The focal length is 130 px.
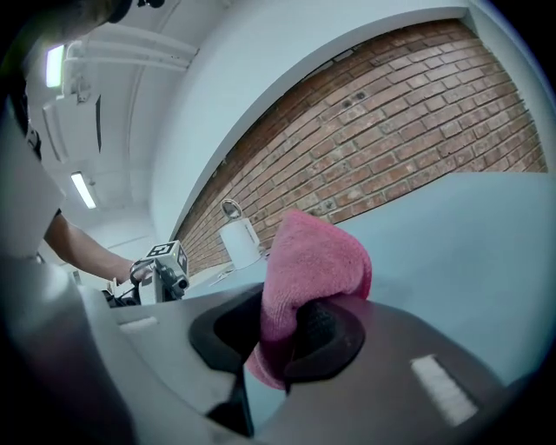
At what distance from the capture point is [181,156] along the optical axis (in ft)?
3.119

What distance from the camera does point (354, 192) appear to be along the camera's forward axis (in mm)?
480

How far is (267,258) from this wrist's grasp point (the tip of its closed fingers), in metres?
0.464

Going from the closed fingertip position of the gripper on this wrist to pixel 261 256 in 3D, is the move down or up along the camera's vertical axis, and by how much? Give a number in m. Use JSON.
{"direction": "down", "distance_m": 0.136}

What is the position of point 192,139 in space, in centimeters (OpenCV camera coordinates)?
(-66.5, -60.5, 79.8)

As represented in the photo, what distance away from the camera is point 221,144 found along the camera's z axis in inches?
25.55

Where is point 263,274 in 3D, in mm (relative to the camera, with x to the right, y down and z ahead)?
(-49, 167, 378)

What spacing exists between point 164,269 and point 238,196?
0.707m

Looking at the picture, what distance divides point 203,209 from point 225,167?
529mm

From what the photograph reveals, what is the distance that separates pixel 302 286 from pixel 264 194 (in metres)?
0.677

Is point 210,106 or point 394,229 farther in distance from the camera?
point 210,106

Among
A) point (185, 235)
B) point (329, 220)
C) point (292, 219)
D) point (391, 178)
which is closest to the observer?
point (292, 219)

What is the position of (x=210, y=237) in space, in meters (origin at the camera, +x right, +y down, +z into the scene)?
(-0.677, 0.182, 1.188)

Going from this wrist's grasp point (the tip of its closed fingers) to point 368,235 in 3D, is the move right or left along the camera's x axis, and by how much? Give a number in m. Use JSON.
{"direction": "right", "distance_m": 0.211}

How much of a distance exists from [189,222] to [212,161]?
104.6 cm

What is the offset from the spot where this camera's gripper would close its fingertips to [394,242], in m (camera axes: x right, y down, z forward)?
(0.203, -0.012, 0.073)

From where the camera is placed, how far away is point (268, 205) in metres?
0.723

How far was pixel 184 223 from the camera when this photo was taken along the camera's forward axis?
5.068 feet

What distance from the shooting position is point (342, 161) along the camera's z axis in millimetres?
475

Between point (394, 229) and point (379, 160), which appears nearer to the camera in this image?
point (394, 229)

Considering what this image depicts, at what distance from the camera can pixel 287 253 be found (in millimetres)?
94

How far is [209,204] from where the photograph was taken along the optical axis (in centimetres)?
106.6

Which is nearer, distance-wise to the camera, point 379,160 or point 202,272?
point 379,160

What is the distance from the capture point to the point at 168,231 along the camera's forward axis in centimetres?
174.0

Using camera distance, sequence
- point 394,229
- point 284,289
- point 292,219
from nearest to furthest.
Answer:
point 284,289 < point 292,219 < point 394,229

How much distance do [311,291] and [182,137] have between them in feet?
4.718

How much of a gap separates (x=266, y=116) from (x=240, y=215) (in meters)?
0.551
